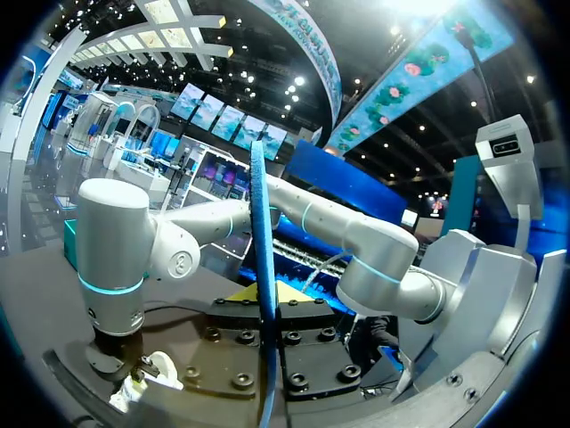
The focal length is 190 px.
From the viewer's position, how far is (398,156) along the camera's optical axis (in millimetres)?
5436

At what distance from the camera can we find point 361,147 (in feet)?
19.82

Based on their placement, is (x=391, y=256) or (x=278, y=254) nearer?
(x=391, y=256)

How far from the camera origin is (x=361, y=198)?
2280 mm

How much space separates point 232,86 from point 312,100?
3.03m

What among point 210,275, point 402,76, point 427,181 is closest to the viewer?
point 210,275

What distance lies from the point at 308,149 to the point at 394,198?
4.459 feet

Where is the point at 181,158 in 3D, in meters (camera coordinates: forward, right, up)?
(5.819, -3.421, 1.935)

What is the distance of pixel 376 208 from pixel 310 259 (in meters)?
1.13

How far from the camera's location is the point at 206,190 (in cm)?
590.6

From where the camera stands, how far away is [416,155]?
190.53 inches

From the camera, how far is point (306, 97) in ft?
15.92

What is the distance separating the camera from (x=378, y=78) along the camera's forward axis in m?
3.26

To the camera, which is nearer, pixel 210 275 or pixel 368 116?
pixel 210 275

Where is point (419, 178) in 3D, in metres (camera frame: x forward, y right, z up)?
(5.673, 5.435, 1.327)

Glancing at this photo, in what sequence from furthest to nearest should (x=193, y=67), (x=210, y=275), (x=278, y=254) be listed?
(x=193, y=67) → (x=278, y=254) → (x=210, y=275)

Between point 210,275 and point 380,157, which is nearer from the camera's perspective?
point 210,275

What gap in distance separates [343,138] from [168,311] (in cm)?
633.6

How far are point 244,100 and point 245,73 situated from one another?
148.1 cm

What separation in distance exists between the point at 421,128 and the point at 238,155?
20.145 feet

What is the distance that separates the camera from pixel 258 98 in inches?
229.81

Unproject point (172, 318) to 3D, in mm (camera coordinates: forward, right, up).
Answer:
(491, -359, -356)

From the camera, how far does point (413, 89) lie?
9.077 ft
